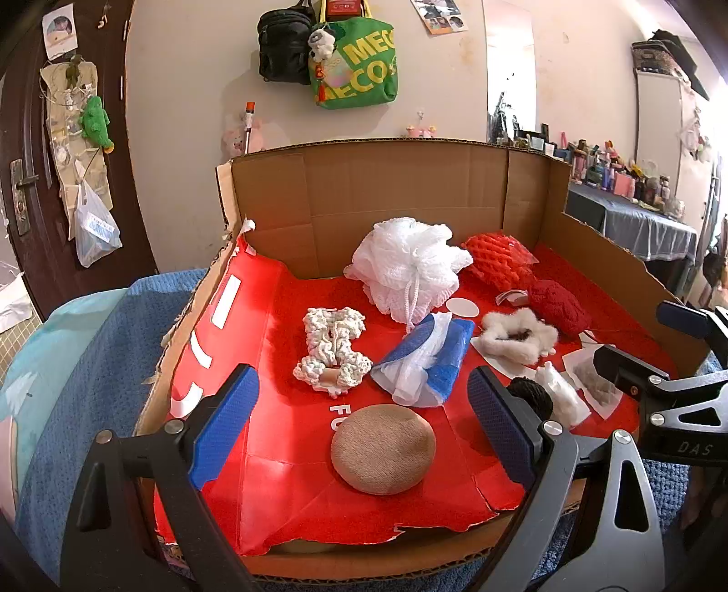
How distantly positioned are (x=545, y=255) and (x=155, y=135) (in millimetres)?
1513

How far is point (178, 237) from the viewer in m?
1.204

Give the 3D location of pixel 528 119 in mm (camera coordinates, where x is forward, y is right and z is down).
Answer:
(1018, 825, -847)

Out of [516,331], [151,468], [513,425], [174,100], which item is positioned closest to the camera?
[151,468]

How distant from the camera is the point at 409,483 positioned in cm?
11.2

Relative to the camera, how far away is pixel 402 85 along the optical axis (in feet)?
3.073

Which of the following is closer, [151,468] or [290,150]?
[151,468]

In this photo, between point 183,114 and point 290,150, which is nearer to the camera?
point 290,150

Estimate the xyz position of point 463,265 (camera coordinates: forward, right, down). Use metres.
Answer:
(0.229, 0.087, -0.022)

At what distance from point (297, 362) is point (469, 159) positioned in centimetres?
24.5

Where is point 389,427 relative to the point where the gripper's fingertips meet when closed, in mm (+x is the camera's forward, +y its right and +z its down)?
(8, 16, 38)

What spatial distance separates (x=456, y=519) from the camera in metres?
0.093

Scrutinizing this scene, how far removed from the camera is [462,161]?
0.247 meters

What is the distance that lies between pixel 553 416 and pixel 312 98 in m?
1.226

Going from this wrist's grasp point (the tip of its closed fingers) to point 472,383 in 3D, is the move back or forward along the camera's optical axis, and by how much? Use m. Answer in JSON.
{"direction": "back", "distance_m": 0.027}

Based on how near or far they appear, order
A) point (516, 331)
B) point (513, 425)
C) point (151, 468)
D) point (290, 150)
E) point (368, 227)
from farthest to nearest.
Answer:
point (368, 227) > point (290, 150) > point (516, 331) > point (513, 425) > point (151, 468)

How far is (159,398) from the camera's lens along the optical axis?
9.4 centimetres

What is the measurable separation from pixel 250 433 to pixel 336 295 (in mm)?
160

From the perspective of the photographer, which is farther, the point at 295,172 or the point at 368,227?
the point at 368,227

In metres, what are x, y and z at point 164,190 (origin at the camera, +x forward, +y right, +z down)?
(1.061, -0.960, -0.489)

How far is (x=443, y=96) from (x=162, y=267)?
1653 mm

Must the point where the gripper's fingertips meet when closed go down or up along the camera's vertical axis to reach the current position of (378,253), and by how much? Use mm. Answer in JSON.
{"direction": "up", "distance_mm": 64}

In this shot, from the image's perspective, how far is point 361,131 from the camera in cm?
103.9

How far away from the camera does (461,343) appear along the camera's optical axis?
16.9cm

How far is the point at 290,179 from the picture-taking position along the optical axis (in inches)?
9.32

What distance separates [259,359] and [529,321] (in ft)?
0.669

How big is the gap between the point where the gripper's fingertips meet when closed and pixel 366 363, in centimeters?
4.2
